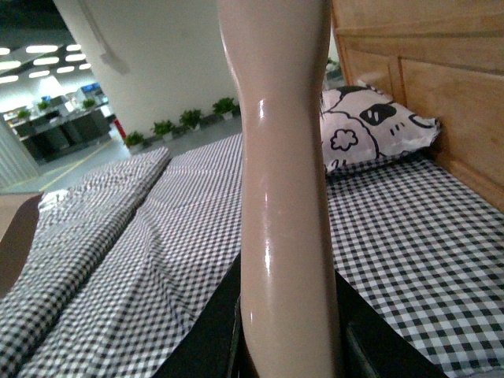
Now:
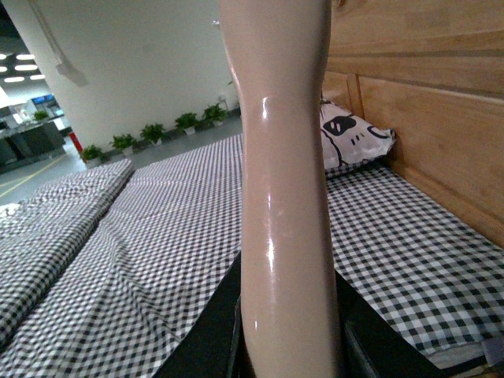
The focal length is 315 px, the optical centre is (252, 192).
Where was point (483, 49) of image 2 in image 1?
out of view
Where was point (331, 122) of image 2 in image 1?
[368, 111]
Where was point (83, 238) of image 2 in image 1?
[122, 226]
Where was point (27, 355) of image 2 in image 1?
[69, 337]
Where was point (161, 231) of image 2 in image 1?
[193, 222]
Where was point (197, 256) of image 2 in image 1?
[226, 249]
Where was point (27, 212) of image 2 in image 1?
[73, 199]
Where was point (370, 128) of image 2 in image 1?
[412, 117]
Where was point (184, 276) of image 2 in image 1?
[212, 270]
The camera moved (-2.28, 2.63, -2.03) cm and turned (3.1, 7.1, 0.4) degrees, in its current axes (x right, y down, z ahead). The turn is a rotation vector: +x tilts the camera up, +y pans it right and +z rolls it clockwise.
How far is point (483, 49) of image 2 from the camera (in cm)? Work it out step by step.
Match in image 1: out of view, so can't triangulate
Depth by eye ≈ 45.8 cm
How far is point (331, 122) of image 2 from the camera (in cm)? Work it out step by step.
Match in image 1: (368, 111)
Lens distortion: small
With the camera's turn undone = (368, 111) rotated by (-3.1, -7.1, -0.4) degrees = (324, 131)
Shift in y = 131 − 122 = 9 px, too small to triangulate
Depth by eye ≈ 90.1 cm
